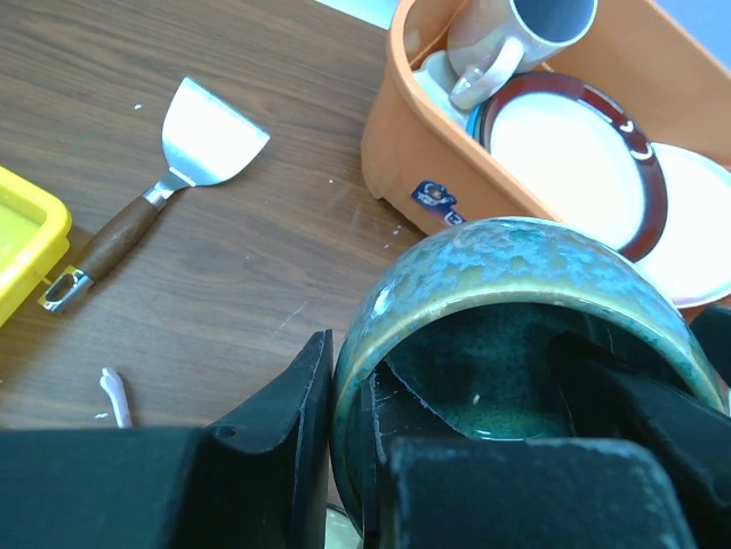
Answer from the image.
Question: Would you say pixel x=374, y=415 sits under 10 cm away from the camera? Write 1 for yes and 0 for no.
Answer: 1

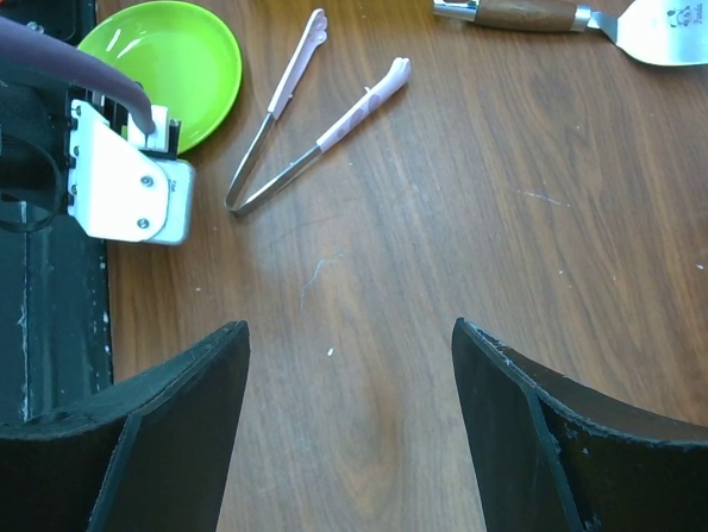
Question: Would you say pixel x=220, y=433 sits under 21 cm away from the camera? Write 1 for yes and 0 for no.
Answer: 1

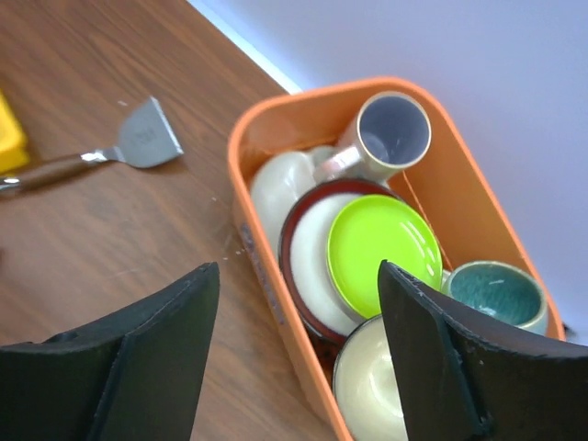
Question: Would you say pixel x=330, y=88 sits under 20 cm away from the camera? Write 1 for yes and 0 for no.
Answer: 0

